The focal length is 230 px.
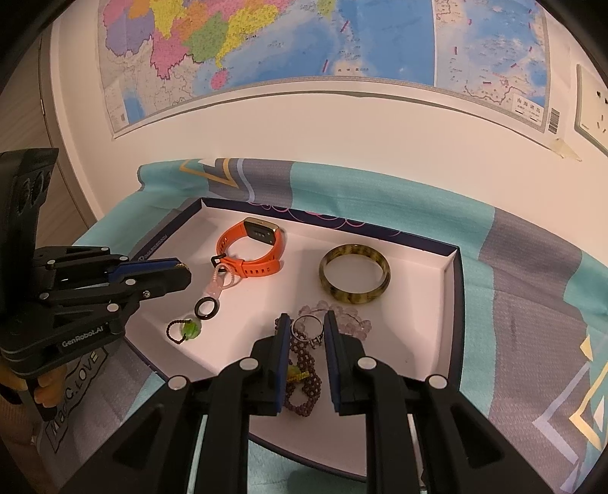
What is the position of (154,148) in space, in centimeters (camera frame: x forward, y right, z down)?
(41.2, -33.5, -22.8)

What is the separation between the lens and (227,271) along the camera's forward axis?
21.2 cm

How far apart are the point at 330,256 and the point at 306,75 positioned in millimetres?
209

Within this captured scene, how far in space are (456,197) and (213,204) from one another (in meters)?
0.29

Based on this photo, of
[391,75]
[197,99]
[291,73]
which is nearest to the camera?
[391,75]

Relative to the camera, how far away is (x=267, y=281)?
0.657 ft

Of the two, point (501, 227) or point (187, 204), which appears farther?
point (187, 204)

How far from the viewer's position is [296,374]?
0.405 feet

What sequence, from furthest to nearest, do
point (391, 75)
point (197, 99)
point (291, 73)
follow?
point (197, 99) > point (291, 73) > point (391, 75)

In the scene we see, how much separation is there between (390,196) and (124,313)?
0.26m

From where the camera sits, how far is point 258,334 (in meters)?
0.16

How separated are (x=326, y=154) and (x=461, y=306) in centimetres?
22.4

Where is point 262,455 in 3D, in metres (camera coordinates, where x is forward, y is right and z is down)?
(0.098, -0.026, 0.126)

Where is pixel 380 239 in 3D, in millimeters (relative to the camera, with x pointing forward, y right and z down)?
(205, 69, -7)

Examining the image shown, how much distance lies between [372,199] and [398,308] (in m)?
0.14

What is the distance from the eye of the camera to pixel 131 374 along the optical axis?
136 mm

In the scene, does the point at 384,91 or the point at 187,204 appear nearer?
the point at 384,91

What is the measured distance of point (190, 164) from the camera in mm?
366

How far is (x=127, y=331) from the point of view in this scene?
6.53 inches

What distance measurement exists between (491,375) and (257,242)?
0.25 metres

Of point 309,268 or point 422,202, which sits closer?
point 309,268

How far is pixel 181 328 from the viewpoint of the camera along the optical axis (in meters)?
0.17

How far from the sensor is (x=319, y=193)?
0.28 metres
